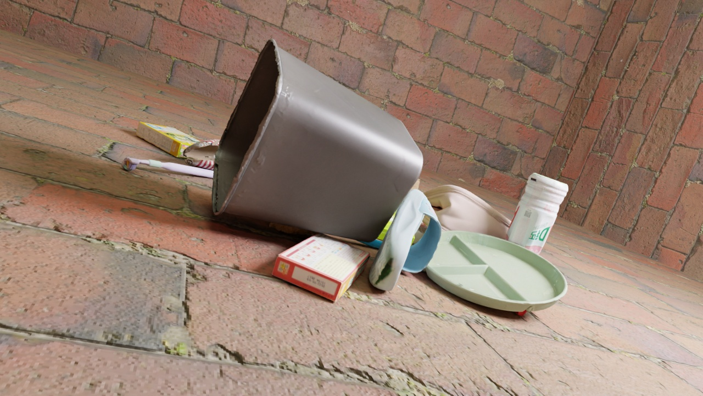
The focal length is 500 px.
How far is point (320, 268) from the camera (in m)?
0.59
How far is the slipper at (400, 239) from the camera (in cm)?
69.7
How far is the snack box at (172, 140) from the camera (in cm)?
101.8
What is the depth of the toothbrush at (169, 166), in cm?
82.0
